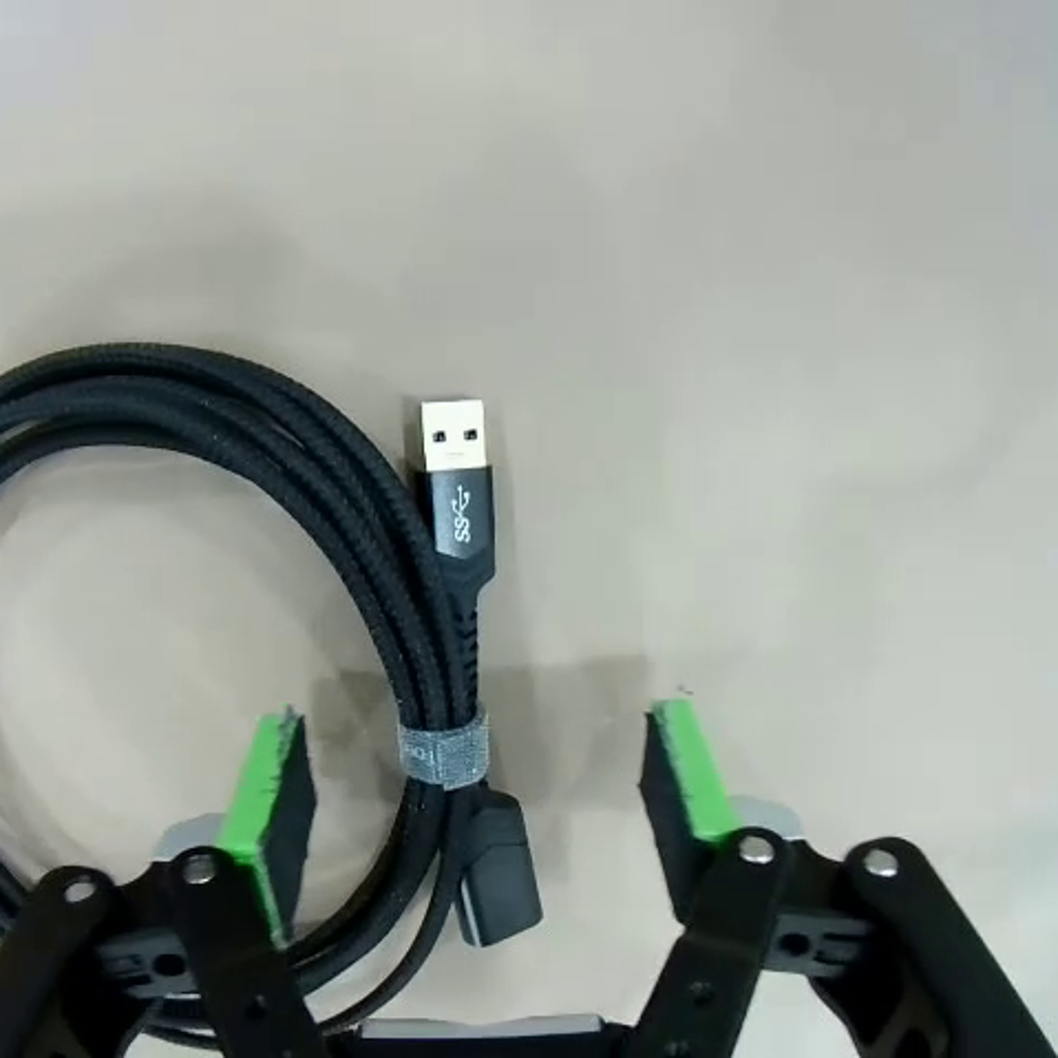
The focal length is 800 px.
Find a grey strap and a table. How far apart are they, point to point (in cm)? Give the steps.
Grey strap: at (442, 752), depth ≈ 14.0 cm
Table: at (880, 266), depth ≈ 14.6 cm
Gap in the image plane ≈ 13.1 cm
Depth gap = 14.6 - 14.0 = 0.6 cm
Total distance = √(gap in the image plane² + depth gap²) = √(13.1² + 0.6²) = 13.1 cm
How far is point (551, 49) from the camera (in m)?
0.13
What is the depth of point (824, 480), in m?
0.15
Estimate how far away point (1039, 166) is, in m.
0.14
